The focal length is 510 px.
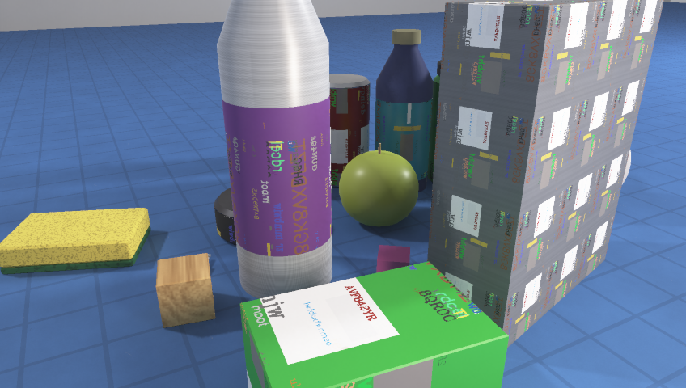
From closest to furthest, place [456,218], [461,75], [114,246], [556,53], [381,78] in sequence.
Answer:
[556,53], [461,75], [456,218], [114,246], [381,78]

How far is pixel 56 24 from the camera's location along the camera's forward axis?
242.8cm

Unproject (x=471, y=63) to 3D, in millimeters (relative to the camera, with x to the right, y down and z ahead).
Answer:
(72, -74, 287)

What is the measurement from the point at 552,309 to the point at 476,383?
15.0cm

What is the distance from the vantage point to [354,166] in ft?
1.570

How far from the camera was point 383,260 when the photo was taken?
39.5 cm

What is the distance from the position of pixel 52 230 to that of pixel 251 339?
0.285 metres

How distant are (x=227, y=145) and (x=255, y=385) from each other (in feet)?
0.551

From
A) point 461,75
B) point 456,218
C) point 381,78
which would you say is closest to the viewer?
point 461,75

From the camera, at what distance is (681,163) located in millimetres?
667

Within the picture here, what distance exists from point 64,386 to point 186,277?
0.095 meters

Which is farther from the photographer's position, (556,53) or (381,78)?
(381,78)

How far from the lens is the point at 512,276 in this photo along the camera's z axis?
310 mm

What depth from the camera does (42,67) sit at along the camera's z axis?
4.589ft

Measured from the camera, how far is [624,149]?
39.2cm

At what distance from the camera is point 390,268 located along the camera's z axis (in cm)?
39.6

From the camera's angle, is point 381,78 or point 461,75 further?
point 381,78

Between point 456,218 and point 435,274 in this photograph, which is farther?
point 456,218

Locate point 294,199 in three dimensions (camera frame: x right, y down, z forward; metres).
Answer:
(-0.034, 0.004, 0.357)

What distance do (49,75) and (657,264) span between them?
53.72 inches

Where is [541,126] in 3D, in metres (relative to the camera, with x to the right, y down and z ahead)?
(0.109, -0.037, 0.279)

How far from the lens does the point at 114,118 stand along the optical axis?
0.893m

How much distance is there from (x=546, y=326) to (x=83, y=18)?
270.4 cm
